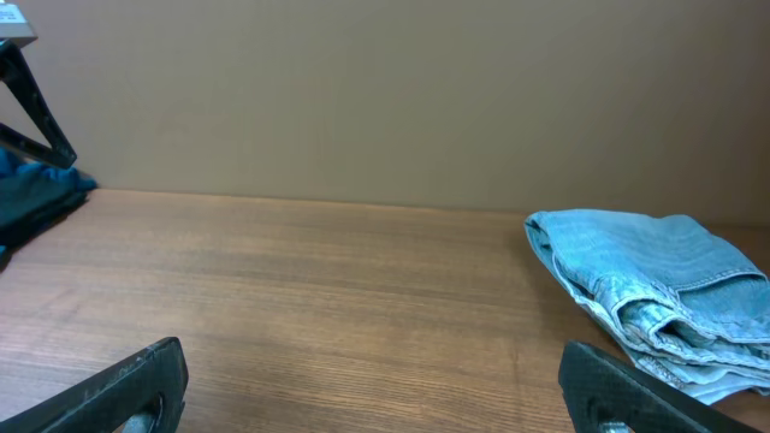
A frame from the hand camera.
Operator: If the gripper were to line up with the denim at (702, 296), would it shift left or right?
Robot: right
Operator: Estimate depth: the denim at (702, 296).
Robot: 358 mm
